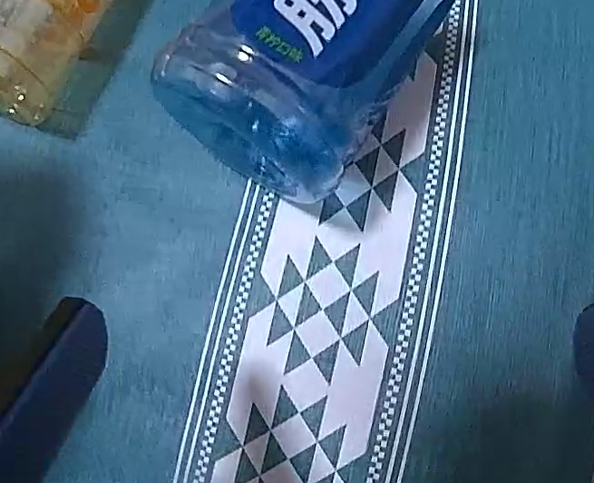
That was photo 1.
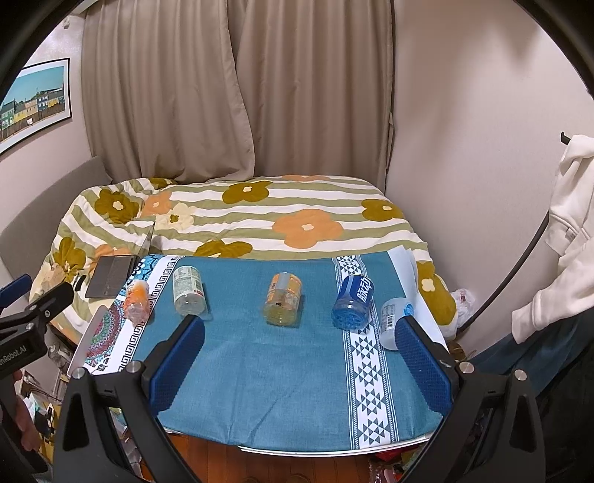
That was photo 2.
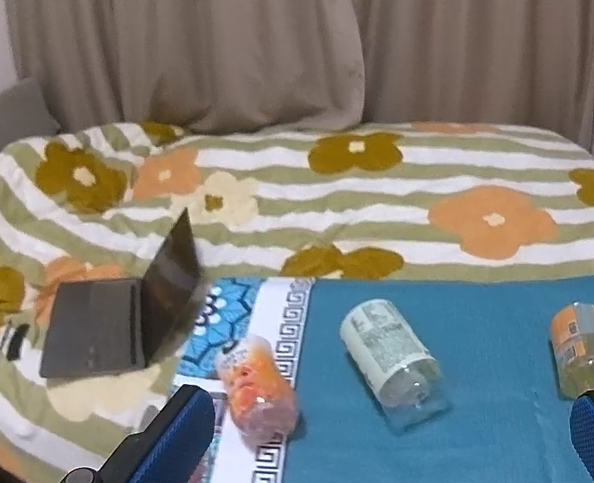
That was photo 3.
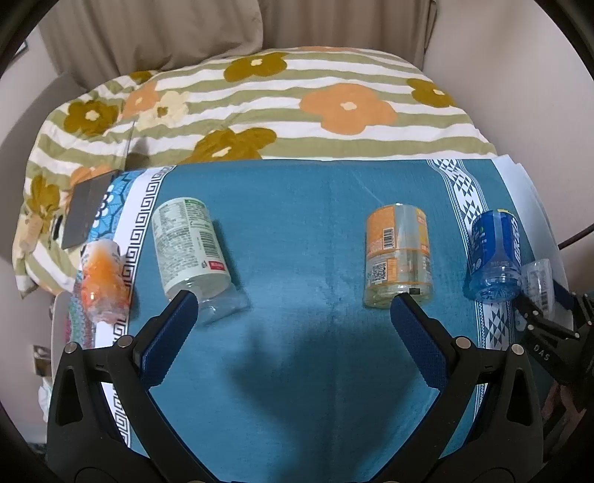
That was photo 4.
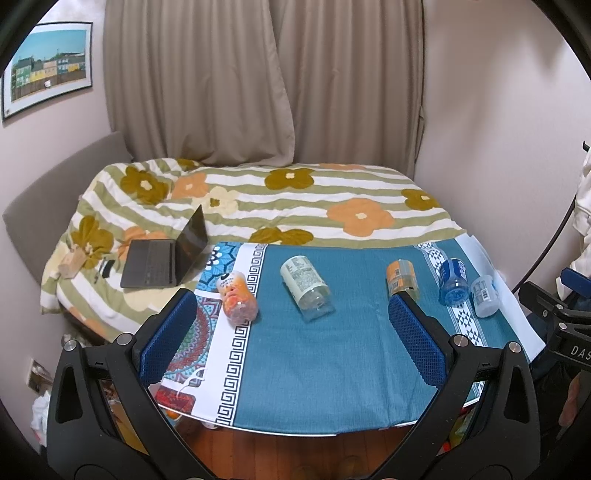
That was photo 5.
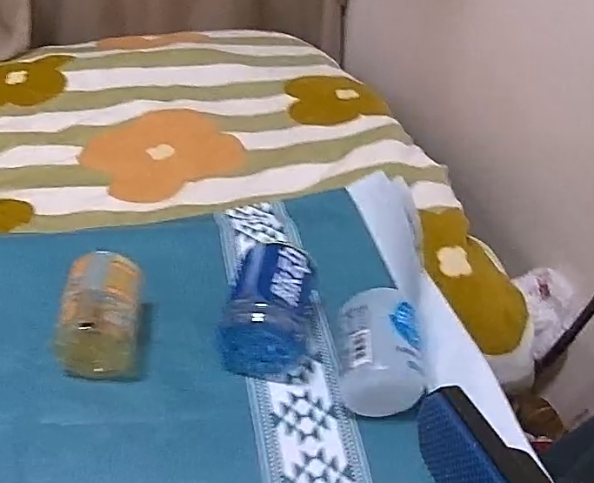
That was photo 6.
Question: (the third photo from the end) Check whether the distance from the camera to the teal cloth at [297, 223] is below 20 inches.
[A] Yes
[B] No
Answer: A

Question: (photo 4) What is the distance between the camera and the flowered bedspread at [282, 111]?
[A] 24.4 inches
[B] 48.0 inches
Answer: A

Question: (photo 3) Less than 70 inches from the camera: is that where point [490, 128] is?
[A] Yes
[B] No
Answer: A

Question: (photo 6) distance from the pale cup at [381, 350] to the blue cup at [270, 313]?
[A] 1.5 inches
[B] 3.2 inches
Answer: B

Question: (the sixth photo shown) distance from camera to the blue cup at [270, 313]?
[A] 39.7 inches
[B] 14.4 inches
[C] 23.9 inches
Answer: B

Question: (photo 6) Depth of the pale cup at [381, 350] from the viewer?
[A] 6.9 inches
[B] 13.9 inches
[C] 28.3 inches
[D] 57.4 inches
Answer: B

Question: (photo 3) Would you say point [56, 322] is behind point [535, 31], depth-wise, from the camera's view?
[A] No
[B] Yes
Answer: A

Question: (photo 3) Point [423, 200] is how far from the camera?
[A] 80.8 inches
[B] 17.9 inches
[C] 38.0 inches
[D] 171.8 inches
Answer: C

